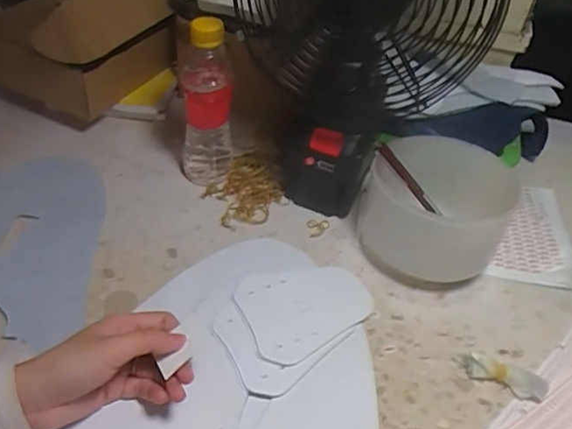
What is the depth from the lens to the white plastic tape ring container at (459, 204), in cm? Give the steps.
Edges: (359, 202), (517, 202)
True size across the line of sight ≈ 15.1 cm
Size in pixels = 517 − 359 = 158 px
Focal length ≈ 490 px
Distance = focal length × true size / size in pixels = 490 × 15.1 / 158 = 46.8 cm
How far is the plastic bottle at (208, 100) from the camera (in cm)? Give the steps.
Edges: (204, 16), (208, 185)
True size across the line of sight ≈ 18.2 cm
Size in pixels = √((208 − 204)² + (185 − 16)²) = 169 px
Distance = focal length × true size / size in pixels = 490 × 18.2 / 169 = 52.8 cm
